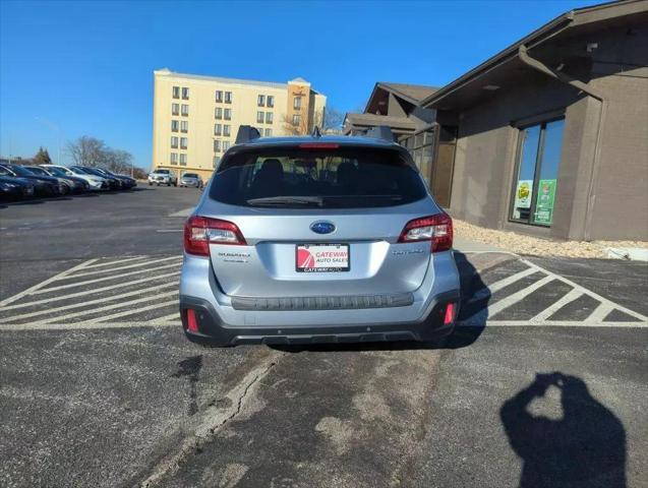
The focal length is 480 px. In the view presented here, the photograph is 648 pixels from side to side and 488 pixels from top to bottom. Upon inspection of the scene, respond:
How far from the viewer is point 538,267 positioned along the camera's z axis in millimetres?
7758

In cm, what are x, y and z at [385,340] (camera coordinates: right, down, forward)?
(40, 64, 319)

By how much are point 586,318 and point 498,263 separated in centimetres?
283

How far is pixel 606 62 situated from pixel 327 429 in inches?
395

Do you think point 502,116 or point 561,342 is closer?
point 561,342

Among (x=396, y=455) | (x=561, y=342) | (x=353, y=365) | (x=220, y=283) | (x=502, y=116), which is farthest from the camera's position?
(x=502, y=116)

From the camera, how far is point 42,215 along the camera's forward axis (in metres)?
16.0

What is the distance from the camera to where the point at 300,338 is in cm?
309

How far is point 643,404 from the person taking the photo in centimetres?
328

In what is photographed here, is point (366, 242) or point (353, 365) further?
point (353, 365)

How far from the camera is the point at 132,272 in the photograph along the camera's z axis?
283 inches

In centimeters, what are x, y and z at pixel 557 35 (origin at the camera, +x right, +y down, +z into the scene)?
(441, -394, 909)

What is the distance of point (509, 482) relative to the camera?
2.41 meters

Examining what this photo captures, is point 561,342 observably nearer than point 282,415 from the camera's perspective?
No

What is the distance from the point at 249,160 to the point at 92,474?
83.2 inches

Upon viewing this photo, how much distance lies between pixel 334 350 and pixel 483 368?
1207mm

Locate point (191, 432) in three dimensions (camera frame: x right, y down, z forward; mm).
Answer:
(-771, 1100, 2809)

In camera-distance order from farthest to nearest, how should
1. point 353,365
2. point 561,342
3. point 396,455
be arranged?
point 561,342
point 353,365
point 396,455

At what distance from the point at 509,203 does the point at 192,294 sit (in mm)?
11789

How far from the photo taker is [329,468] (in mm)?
2496

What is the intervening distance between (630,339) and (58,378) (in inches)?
197

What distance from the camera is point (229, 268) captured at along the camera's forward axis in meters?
3.06

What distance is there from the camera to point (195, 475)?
242cm
